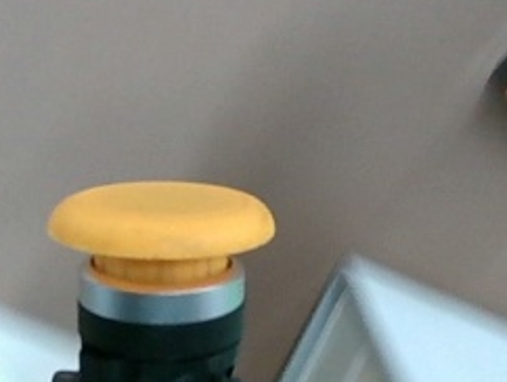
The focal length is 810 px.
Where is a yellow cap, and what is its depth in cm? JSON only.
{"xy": [149, 231], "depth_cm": 14.0}
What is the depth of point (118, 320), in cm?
13.9
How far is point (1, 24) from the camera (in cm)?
46.8
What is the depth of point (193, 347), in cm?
14.0
